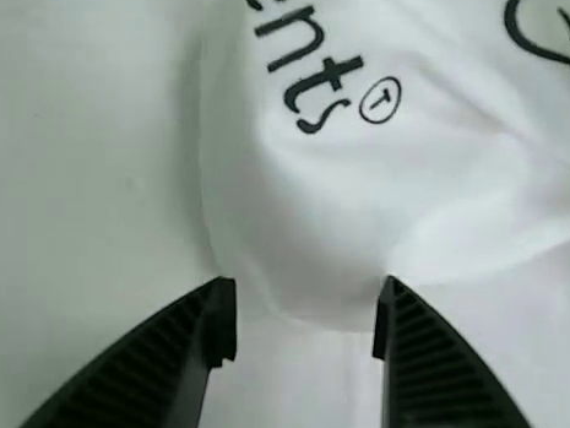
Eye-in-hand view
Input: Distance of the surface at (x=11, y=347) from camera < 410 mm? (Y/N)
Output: Y
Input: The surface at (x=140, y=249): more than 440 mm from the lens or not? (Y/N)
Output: N
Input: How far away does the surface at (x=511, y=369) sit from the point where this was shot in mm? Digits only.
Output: 175
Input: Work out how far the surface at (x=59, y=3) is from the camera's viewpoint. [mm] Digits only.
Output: 188
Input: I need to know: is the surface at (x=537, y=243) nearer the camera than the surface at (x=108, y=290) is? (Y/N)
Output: Y
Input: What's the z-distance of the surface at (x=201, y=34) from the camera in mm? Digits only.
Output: 180
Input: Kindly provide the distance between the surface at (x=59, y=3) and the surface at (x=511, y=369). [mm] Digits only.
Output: 191
